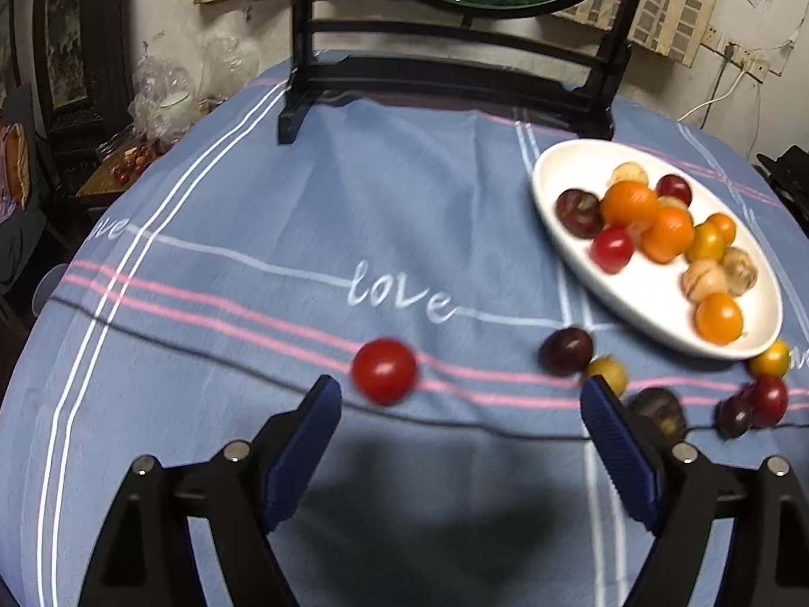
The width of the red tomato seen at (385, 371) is 3 centimetres.
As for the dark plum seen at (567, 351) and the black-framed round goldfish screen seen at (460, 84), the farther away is the black-framed round goldfish screen.
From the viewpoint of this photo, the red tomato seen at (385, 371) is 15 centimetres away.
